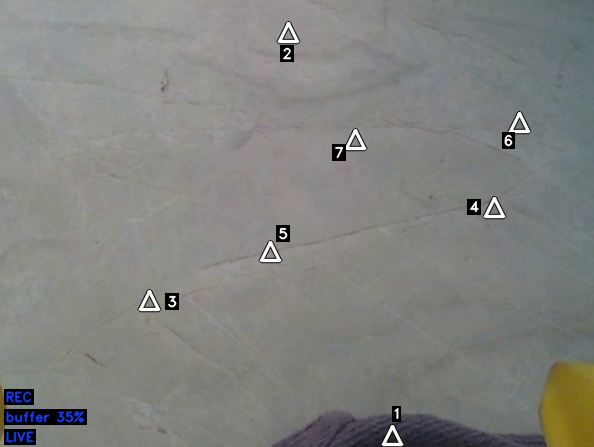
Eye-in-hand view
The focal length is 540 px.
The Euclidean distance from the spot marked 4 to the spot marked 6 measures 4.4 cm.
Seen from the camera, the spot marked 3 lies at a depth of 15.4 cm.
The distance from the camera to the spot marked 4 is 18.2 cm.
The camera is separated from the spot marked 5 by 16.6 cm.
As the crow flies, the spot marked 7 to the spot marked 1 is 10.6 cm.
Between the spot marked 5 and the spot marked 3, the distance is 3.9 cm.
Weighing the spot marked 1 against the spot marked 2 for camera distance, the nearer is the spot marked 1.
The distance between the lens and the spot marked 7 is 19.4 cm.
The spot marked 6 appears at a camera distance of 20.4 cm.
